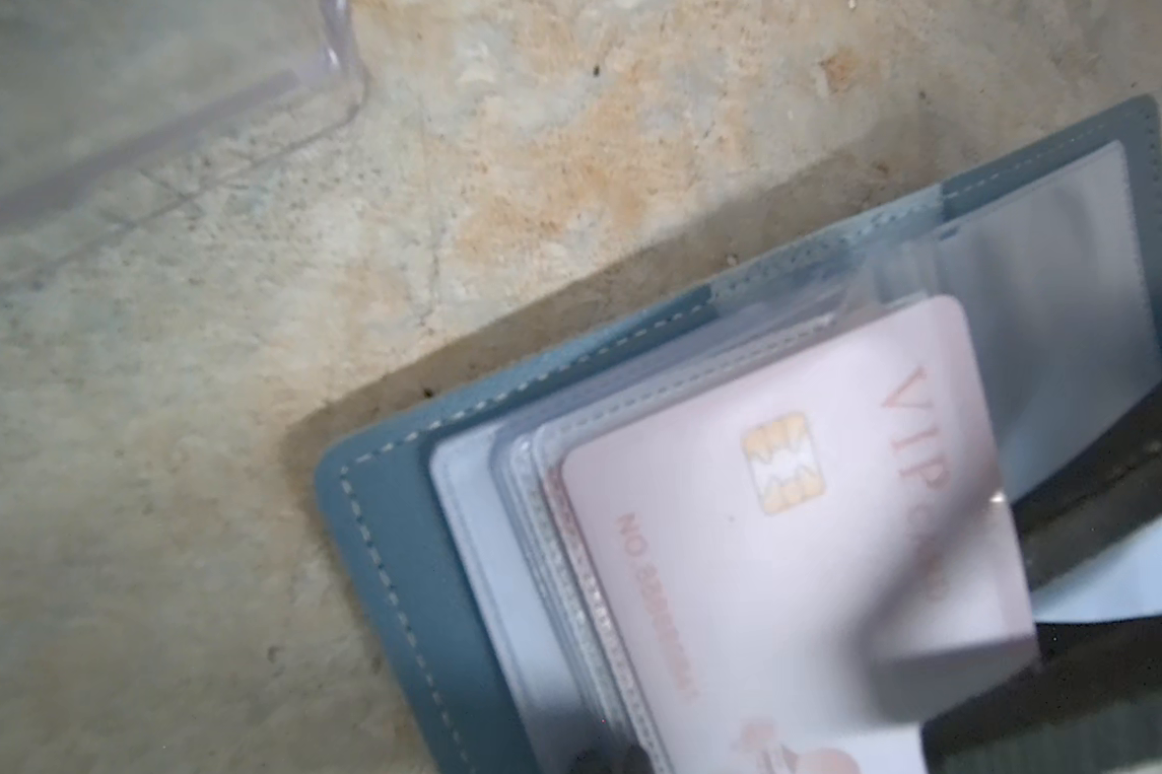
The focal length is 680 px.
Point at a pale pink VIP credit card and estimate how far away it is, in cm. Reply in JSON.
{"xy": [795, 528], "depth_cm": 8.8}
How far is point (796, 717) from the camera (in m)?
0.093
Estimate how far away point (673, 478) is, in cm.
8.5
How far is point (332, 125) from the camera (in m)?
0.084
